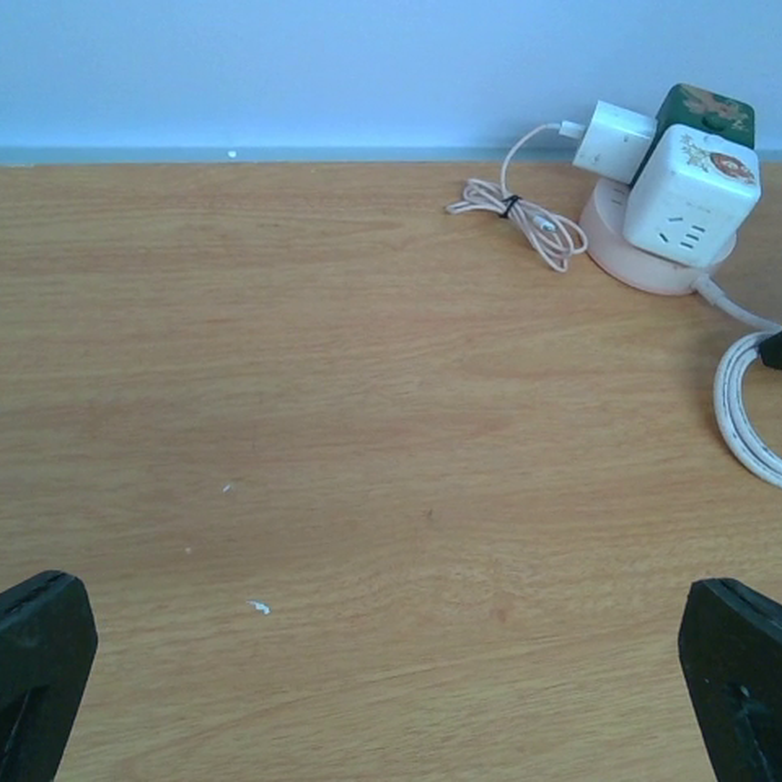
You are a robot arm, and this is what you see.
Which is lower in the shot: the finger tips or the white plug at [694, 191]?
the finger tips
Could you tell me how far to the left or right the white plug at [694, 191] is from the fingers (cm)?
right: 16.9
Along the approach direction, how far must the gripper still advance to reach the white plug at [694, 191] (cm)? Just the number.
29.9
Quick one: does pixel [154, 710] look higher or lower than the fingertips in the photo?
lower
